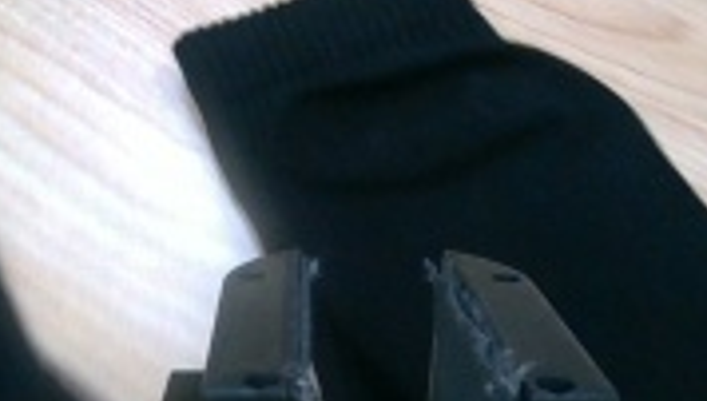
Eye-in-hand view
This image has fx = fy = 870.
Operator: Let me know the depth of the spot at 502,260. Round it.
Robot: 7 in
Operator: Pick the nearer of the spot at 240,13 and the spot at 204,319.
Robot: The spot at 204,319
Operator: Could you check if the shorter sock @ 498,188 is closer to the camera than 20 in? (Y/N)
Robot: Y
